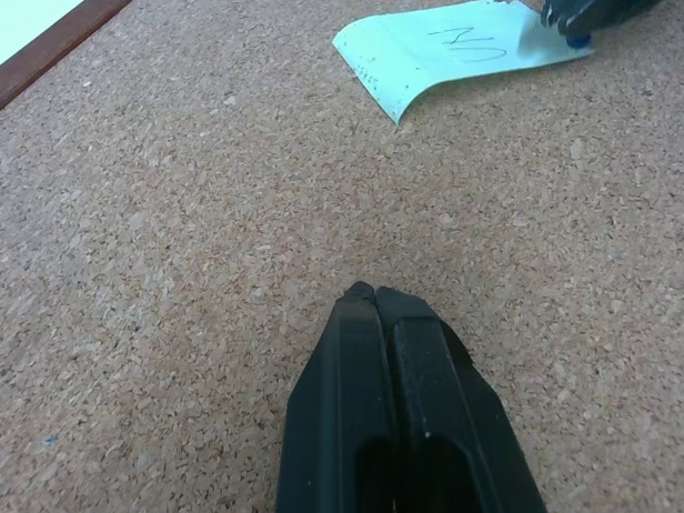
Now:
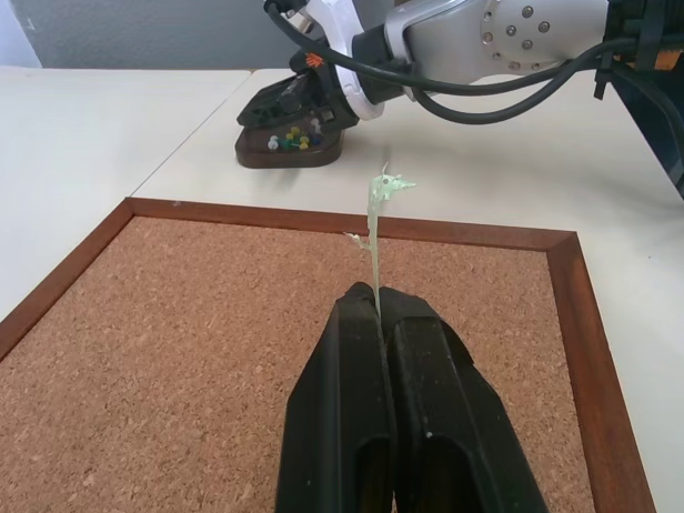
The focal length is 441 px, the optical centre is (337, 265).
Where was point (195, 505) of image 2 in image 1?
[349, 132]
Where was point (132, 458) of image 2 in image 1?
[276, 87]
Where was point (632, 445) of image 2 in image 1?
out of view
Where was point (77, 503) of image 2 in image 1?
[219, 116]
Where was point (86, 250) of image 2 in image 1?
out of view
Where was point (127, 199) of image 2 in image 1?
out of view
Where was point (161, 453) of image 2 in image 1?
[308, 87]
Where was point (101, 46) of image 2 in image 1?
out of view
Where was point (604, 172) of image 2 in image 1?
out of view
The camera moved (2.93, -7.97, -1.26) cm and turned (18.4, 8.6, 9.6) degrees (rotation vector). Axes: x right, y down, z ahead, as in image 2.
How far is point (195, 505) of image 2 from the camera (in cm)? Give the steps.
Match in image 1: (349, 132)
Lens distortion: small
With the camera's turn undone = (349, 132) rotated by (-18.4, -8.6, -9.6) degrees = (273, 282)
Disparity in y = 282 − 505 = -223 px
Pixels from centre = 282 − 265 = 17 px
Depth = (focal length × move down − pixels from centre × move ahead) / disparity = (441 × (-7.97) − 17 × (-1.26)) / (-223) = (-3514.77 − (-21.42)) / (-223) = -3493.35 / (-223) = 15.7 cm
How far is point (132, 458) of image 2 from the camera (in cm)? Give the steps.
Match in image 1: (276, 87)
Lens distortion: small
With the camera's turn undone = (276, 87) rotated by (-18.4, -8.6, -9.6) degrees = (196, 251)
Disparity in y = 251 − 458 = -207 px
Pixels from centre = 251 − 265 = -14 px
Depth = (focal length × move down − pixels from centre × move ahead) / disparity = (441 × (-7.97) − (-14) × (-1.26)) / (-207) = (-3514.77 − 17.64) / (-207) = -3532.41 / (-207) = 17.1 cm
